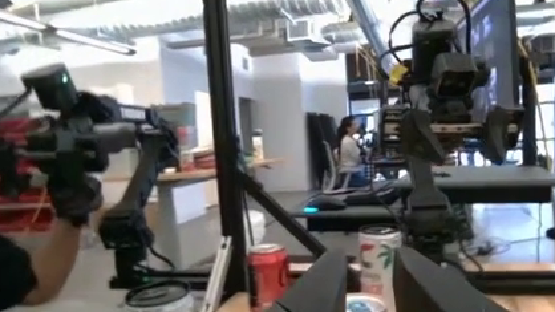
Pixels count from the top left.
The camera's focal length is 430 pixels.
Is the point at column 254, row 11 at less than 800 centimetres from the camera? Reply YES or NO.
YES
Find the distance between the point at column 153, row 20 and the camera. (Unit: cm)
around 447.2 centimetres
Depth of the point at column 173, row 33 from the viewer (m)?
around 4.587 metres
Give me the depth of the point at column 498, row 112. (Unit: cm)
around 49.8 centimetres
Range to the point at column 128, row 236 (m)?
around 0.875 metres
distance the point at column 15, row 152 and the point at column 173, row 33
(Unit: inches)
around 163.4 inches
